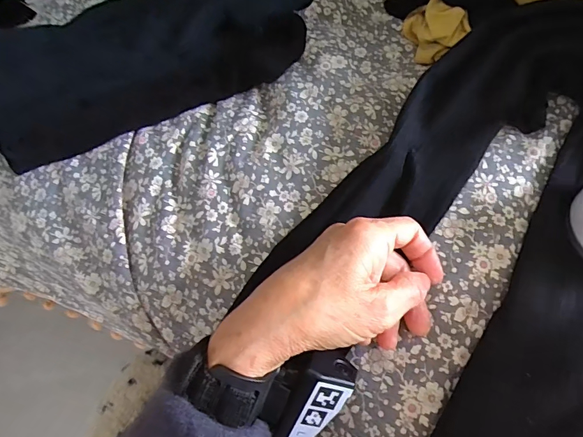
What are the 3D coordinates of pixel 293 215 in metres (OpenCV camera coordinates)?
(0.002, -0.002, 0.309)

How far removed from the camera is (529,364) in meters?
0.24

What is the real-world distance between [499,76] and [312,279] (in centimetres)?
21.5

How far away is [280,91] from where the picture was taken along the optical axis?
359mm

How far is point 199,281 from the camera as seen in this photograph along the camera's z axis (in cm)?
31.6

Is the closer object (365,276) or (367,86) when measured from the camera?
(365,276)

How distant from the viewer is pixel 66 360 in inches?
34.64

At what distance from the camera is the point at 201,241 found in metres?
0.32

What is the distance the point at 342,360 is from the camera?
24.0cm

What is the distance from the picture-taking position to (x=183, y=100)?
1.249ft

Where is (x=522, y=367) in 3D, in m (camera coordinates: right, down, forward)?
(0.140, 0.090, 0.239)

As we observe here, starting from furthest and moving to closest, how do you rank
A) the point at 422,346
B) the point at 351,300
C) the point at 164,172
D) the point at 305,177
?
the point at 164,172 > the point at 305,177 > the point at 422,346 > the point at 351,300

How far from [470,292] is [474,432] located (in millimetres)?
83

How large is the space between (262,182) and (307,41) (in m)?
0.16

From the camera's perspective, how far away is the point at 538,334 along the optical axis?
0.805 feet

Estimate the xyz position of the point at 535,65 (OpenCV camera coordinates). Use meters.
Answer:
(0.181, -0.114, 0.288)

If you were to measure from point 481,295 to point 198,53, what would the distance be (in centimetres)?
30.6

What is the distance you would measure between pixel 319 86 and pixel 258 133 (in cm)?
6.8

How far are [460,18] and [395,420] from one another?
1.069ft

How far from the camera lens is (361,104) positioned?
13.29 inches

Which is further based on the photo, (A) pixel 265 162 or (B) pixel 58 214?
(B) pixel 58 214

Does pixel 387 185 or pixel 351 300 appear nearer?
pixel 351 300

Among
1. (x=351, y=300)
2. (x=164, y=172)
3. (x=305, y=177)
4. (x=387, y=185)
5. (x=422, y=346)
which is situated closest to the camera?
(x=351, y=300)
